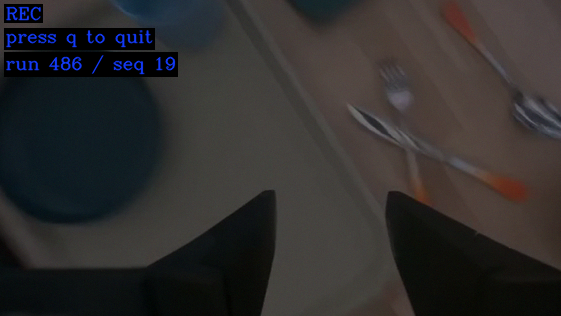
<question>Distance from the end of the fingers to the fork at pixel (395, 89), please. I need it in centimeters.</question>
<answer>29.2</answer>
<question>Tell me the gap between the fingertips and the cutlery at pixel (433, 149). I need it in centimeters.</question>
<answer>29.1</answer>
